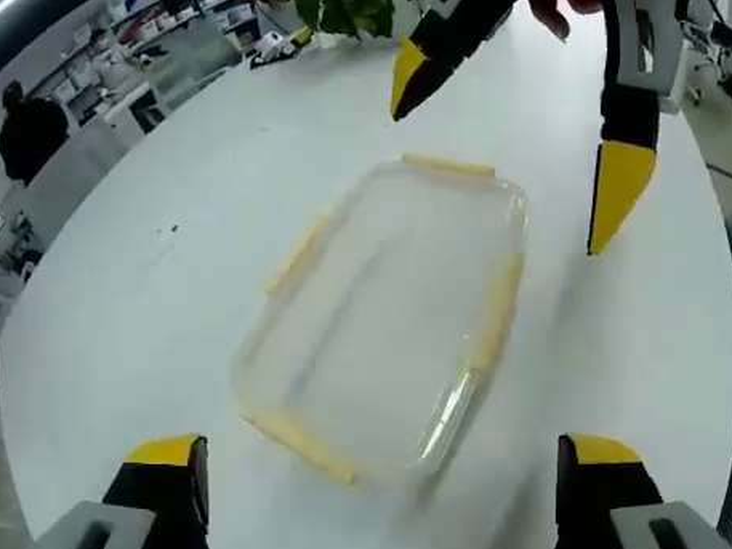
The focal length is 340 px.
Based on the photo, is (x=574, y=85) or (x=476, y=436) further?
(x=574, y=85)

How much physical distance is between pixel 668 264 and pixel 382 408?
24.2cm

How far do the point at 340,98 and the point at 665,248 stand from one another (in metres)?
0.47

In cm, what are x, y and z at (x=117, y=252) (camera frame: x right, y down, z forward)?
(-38.3, -3.6, 41.7)

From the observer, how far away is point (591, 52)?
17.21 inches

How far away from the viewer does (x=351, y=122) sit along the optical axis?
411 millimetres

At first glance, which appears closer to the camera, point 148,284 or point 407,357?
point 407,357

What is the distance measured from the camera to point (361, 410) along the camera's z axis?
0.20 meters

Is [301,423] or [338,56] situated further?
[338,56]

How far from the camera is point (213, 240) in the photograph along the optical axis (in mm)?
342

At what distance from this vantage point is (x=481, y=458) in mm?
160

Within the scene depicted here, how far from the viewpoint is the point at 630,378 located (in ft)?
0.51

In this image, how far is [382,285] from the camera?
0.25 metres

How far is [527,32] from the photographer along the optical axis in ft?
1.76

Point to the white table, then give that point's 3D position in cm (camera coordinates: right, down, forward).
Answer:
[165,311], at (-20.4, 3.6, 30.1)

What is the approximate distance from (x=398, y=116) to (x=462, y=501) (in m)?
0.23

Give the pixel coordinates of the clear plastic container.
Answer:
[382, 316]

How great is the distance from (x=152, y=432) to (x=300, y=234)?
0.734ft

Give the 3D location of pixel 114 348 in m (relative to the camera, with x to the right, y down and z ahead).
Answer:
(-0.285, 0.079, 0.297)
